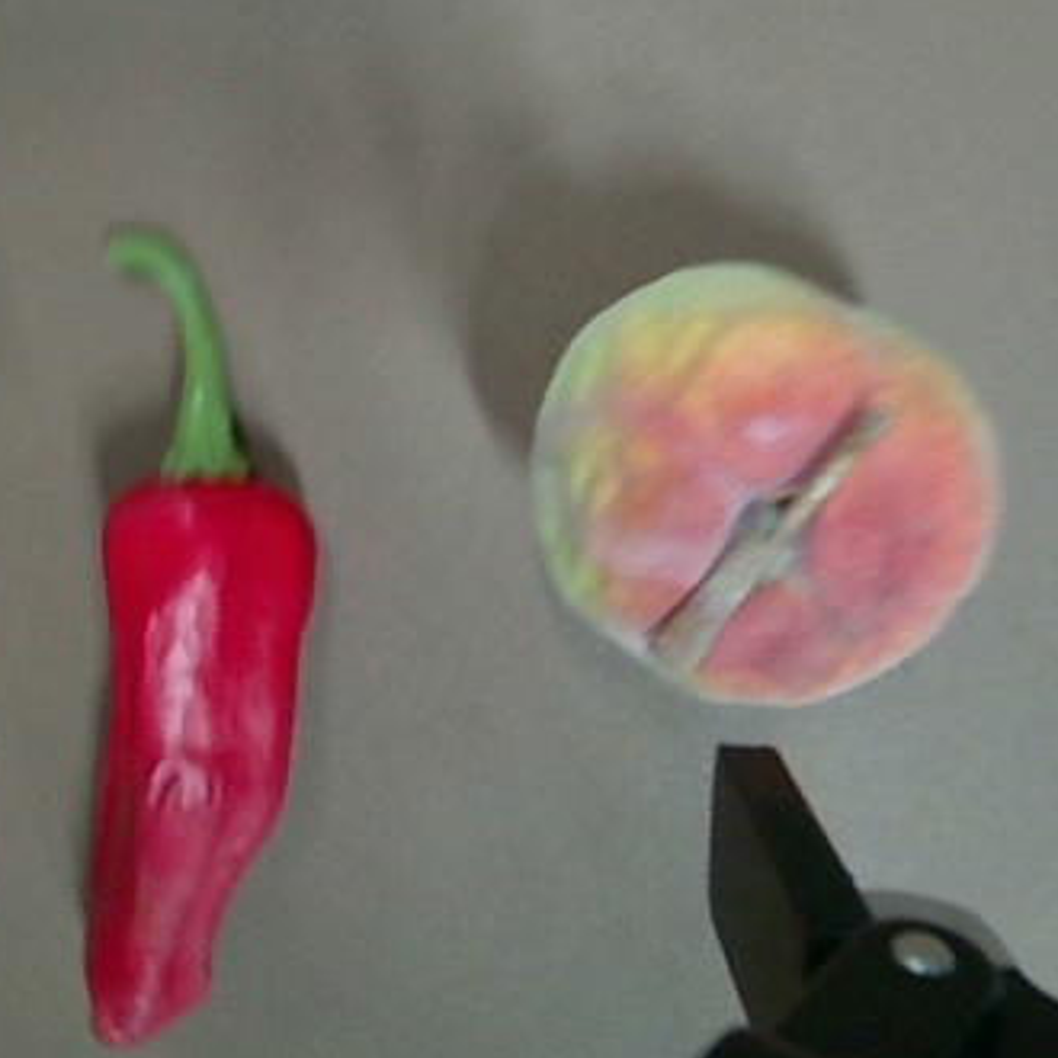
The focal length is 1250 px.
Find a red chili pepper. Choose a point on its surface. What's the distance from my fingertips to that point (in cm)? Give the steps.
Where the fingertips would meet: pixel (349, 833), depth ≈ 16.4 cm
Red chili pepper: pixel (197, 703), depth ≈ 22.9 cm
Forward = object depth − fingertip depth = 22.9 − 16.4 = 6.5 cm
Right of the fingertips ≈ -3.2 cm
Down from the fingertips ≈ 0.0 cm
Straight-line distance = √(forward² + right² + down²) = √(6.5² + (-3.2)² + 0.0²) = 7.2 cm
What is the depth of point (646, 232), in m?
0.244
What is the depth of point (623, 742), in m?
0.266
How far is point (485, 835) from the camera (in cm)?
27.0
